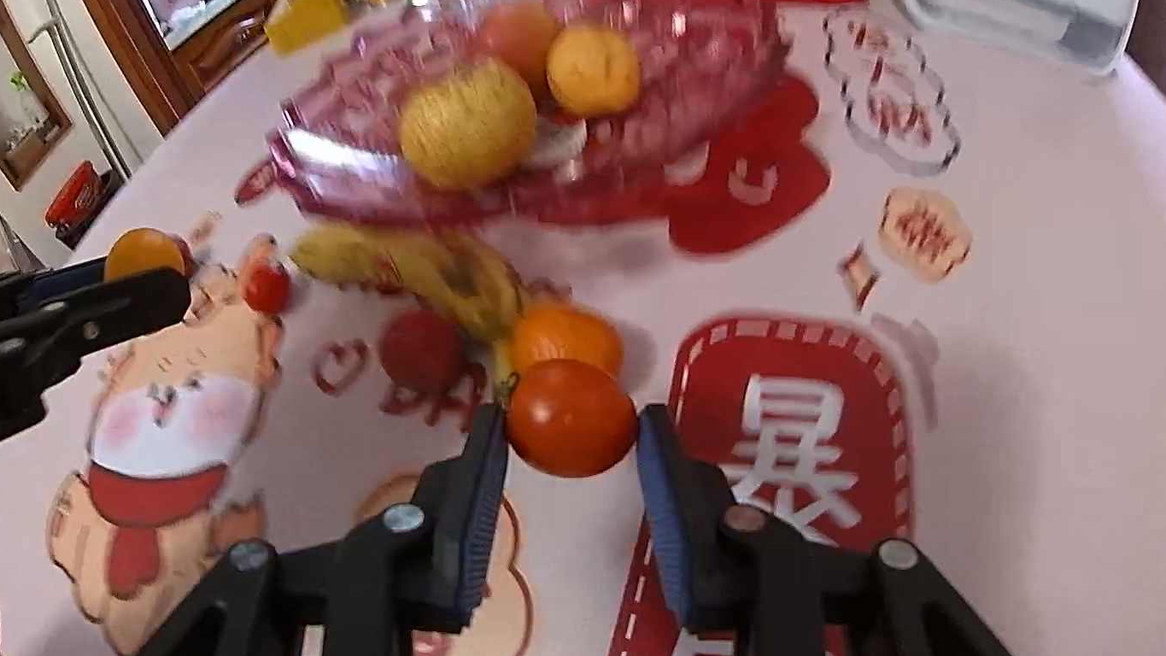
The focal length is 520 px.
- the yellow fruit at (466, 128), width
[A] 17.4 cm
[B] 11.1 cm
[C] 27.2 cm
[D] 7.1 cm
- D
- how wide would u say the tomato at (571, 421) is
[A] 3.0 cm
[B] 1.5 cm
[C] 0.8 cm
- A
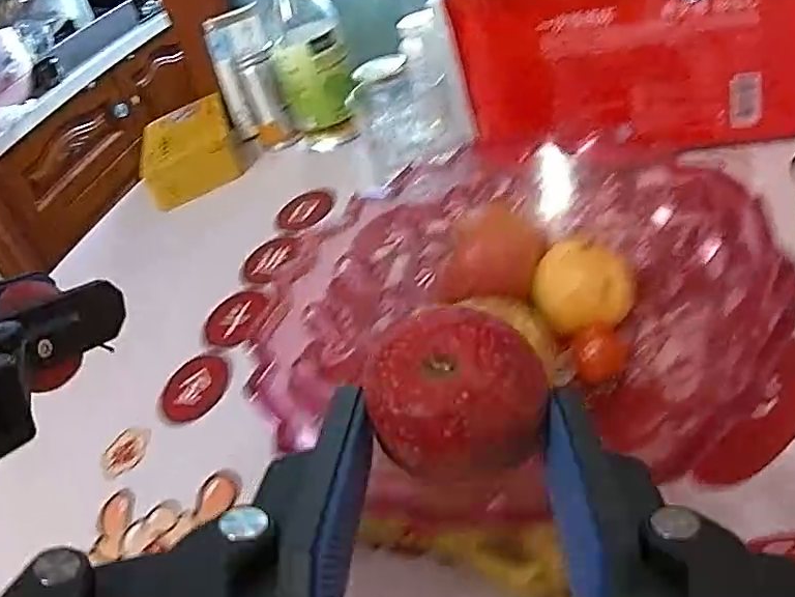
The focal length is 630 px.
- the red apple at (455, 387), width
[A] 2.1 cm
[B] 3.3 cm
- B
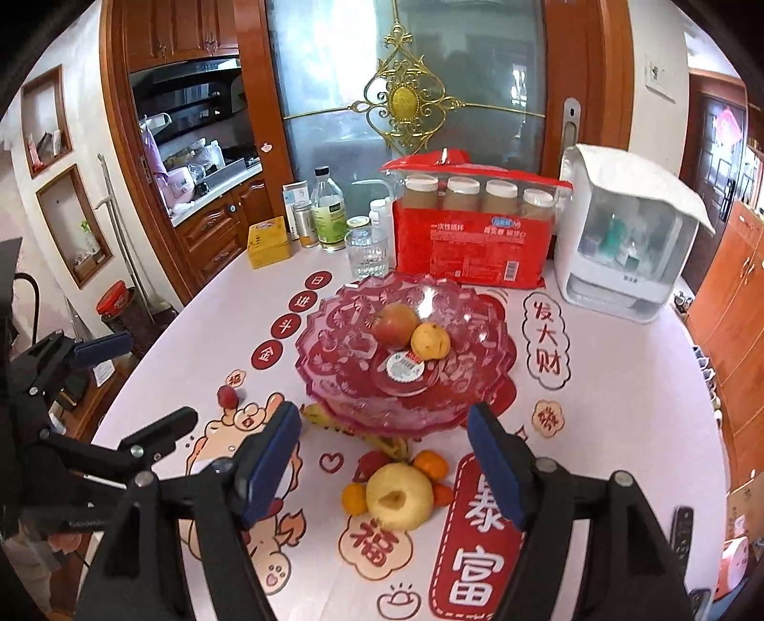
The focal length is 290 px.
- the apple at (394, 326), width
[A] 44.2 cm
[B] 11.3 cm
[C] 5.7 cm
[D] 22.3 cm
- C
